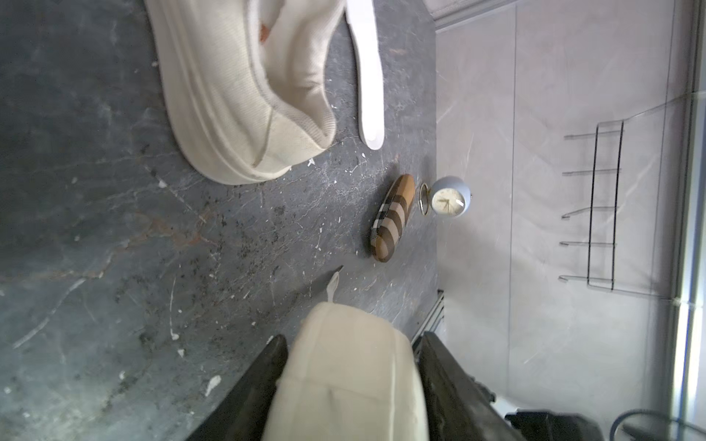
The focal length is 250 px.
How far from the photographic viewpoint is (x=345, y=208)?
32.2cm

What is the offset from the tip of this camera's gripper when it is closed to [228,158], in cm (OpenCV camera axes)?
(-7.6, -8.0, 5.6)

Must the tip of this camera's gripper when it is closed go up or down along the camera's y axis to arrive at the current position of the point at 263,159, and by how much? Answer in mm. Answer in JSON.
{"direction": "up", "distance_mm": 80}

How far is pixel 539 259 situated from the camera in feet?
2.044

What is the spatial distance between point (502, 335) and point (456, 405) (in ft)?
2.579

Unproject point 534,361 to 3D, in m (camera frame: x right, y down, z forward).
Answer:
(0.481, 0.373, 0.651)

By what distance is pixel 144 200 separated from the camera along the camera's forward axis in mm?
148

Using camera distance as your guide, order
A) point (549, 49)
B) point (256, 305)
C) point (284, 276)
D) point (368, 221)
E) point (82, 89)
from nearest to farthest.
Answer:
point (82, 89) < point (256, 305) < point (284, 276) < point (368, 221) < point (549, 49)

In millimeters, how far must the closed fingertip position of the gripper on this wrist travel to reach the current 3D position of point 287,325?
172

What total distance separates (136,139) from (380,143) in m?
0.287

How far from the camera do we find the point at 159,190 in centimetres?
15.4

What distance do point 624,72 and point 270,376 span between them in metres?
0.799

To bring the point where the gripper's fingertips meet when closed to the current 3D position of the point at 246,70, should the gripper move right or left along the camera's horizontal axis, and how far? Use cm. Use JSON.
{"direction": "left", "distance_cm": 5.4}

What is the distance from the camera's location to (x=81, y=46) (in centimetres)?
12.5

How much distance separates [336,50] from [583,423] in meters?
0.384

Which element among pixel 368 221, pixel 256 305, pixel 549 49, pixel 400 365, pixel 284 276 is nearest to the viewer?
pixel 400 365

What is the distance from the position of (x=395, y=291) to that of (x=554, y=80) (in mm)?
589

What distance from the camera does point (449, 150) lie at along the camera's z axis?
0.718 meters

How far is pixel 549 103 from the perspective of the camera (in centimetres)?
58.5

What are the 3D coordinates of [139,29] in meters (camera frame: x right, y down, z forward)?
(-0.124, -0.099, 0.144)

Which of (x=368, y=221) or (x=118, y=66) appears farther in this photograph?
(x=368, y=221)

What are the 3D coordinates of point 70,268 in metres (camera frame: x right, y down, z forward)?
(-0.142, 0.028, 0.124)

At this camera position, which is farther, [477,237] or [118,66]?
[477,237]

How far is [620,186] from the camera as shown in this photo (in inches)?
20.83

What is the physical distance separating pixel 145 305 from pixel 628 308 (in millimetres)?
841

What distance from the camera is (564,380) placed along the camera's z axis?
61.9 cm
